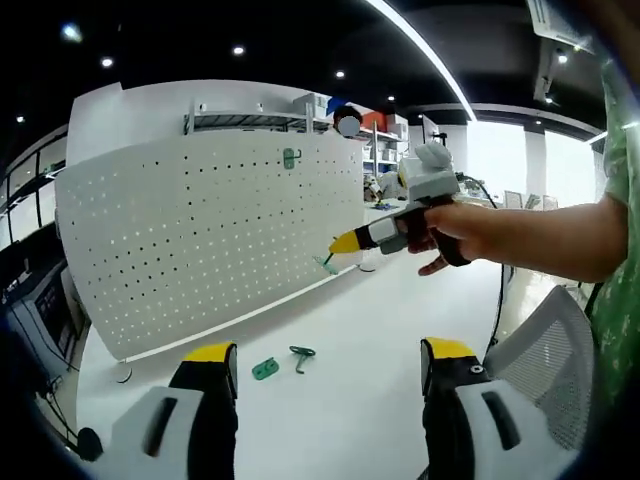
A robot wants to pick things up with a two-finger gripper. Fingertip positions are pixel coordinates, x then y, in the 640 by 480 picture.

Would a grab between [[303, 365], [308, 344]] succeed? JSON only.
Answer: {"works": true}

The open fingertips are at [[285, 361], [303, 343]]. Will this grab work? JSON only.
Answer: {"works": true}

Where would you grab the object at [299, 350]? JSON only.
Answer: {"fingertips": [[279, 351], [326, 356]]}

